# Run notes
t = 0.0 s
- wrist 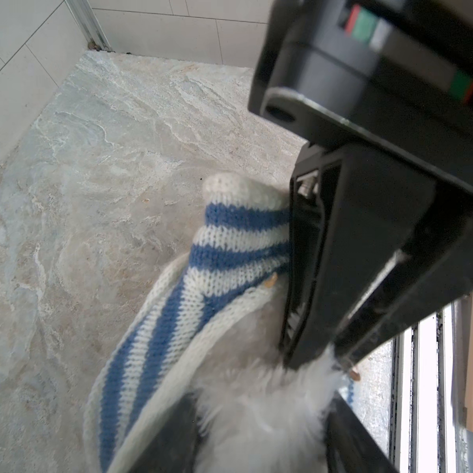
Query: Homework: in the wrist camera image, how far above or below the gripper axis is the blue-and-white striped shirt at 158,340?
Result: 0.021 m up.
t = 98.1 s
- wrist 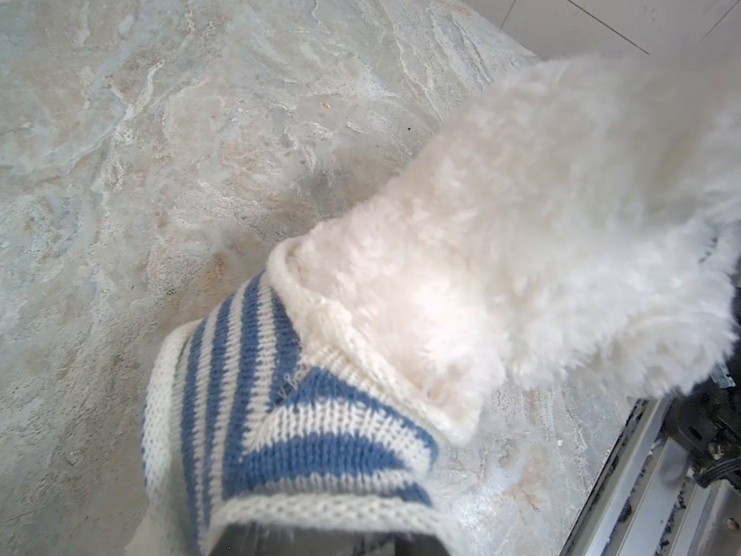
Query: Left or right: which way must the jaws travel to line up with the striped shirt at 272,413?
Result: I'd say left.
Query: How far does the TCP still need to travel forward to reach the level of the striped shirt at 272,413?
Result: Close to 0.011 m.
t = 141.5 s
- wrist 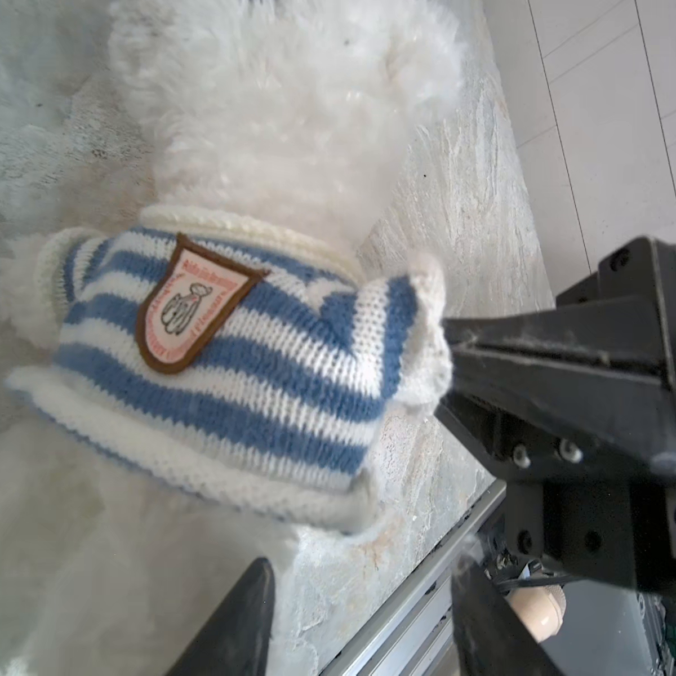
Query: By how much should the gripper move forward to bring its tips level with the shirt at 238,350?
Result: 0.024 m forward.
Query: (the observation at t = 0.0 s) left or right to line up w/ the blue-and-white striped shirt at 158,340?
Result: Pretty sure it's left.
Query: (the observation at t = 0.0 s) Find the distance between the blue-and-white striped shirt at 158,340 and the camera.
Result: About 0.091 m.
